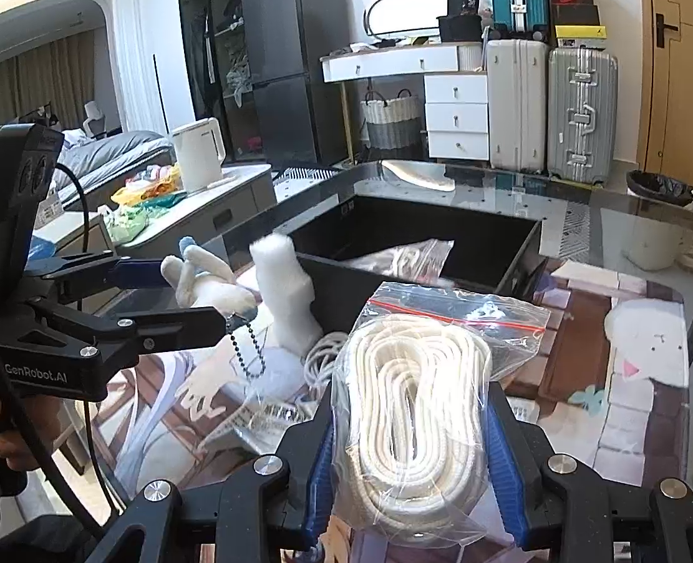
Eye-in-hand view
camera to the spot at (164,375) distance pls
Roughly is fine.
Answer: It's roughly 293 mm from the lens.
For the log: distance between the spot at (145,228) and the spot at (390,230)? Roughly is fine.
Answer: They're about 891 mm apart.
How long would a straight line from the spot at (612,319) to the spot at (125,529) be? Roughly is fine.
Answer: 332 mm
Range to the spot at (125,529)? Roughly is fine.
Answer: The camera is 57 mm from the spot at (125,529).
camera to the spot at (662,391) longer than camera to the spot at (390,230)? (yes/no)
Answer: no
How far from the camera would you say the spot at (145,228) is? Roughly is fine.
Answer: 980 mm, roughly.
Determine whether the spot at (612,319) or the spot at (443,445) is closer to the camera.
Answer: The spot at (443,445).
